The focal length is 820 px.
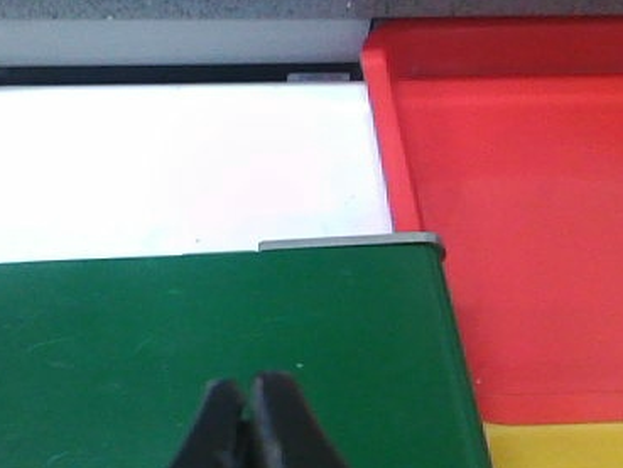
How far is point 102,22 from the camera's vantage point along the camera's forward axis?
44.9 centimetres

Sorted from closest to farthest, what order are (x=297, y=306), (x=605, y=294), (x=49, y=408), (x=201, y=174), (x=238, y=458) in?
1. (x=238, y=458)
2. (x=49, y=408)
3. (x=297, y=306)
4. (x=605, y=294)
5. (x=201, y=174)

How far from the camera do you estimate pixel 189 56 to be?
48.0 centimetres

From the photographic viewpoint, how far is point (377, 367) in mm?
312

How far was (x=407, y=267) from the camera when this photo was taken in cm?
33.6

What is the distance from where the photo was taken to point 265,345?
314 mm

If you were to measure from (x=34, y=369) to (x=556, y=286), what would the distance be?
0.813 feet

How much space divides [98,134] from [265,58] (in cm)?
10.8

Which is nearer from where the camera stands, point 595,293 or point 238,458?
point 238,458

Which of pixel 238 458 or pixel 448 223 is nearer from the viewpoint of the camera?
pixel 238 458

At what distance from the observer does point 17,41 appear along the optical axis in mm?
458

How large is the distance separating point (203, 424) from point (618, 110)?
17.28 inches

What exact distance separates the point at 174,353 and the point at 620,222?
251 mm

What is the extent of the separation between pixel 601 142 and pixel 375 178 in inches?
5.03

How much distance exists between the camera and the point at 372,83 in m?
0.45

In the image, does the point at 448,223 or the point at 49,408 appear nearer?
the point at 49,408

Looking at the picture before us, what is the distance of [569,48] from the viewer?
18.82 inches

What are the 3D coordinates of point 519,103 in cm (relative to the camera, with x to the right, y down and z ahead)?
(11.8, -7.5, 48.2)

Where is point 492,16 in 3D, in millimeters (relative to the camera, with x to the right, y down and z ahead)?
(98, -119, 460)

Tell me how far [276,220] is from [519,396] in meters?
0.15

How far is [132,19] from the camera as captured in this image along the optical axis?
44.9 cm

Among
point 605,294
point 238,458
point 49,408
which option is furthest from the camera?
point 605,294

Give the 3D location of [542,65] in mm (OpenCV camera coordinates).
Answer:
(132, -97, 485)
